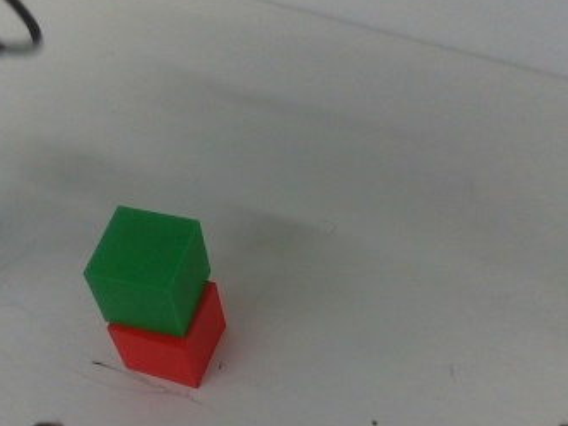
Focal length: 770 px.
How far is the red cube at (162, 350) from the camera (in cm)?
47.8
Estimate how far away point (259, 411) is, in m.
0.47
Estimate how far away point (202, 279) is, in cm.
44.6
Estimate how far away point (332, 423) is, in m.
0.46
